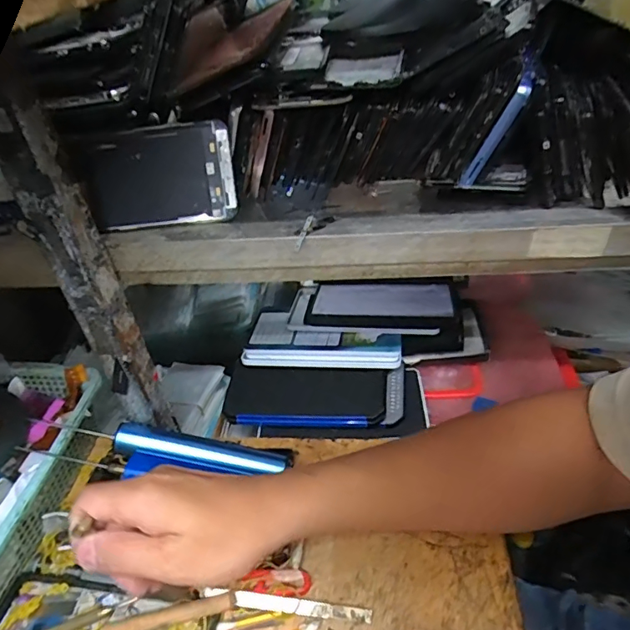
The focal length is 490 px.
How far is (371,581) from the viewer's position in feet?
1.218

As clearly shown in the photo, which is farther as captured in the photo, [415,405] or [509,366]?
[509,366]

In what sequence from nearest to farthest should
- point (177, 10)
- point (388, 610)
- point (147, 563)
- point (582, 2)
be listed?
point (147, 563), point (177, 10), point (388, 610), point (582, 2)

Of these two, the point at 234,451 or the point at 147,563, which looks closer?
the point at 147,563

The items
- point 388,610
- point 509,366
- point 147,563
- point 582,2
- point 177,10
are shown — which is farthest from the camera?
point 509,366

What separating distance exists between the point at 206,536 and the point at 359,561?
0.526 feet

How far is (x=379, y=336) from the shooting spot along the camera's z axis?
542 millimetres

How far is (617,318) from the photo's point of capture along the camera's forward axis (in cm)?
67.4

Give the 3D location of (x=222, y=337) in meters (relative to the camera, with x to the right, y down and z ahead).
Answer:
(-0.150, 0.036, 0.785)

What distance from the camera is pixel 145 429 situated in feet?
1.402

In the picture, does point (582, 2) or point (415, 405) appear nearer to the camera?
point (582, 2)

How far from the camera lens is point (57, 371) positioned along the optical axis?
19.04 inches

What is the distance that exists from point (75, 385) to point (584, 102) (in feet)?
1.599

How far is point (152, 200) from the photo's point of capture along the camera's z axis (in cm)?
36.3

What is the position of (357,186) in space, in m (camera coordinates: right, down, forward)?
(0.034, -0.103, 0.391)

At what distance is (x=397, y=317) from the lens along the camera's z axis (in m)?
0.557

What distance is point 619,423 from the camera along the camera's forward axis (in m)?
0.304

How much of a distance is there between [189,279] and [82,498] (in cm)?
16.6

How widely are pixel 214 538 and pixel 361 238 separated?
0.212 metres

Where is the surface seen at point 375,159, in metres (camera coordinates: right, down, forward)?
(0.048, -0.124, 0.387)

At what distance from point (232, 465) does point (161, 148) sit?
26.3 cm

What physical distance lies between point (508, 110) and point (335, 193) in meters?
0.139

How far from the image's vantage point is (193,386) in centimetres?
63.0
